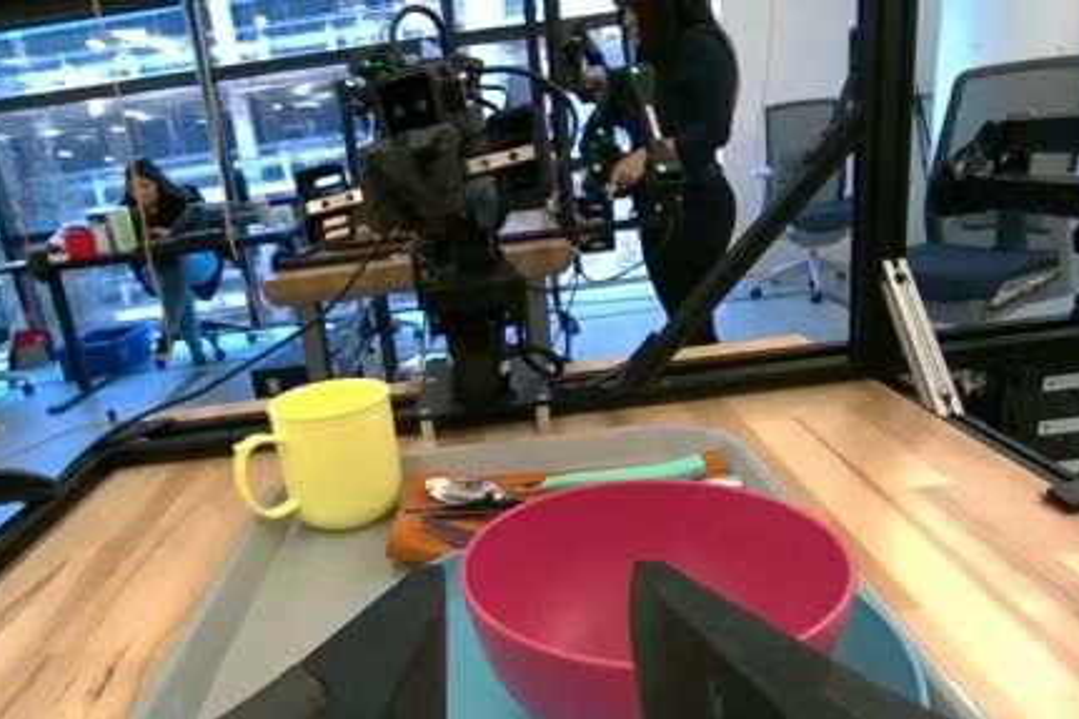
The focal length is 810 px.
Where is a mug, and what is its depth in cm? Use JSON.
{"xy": [334, 437], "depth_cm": 55.0}
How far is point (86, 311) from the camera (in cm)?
468.2
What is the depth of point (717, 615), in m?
0.088
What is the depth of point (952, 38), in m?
3.108
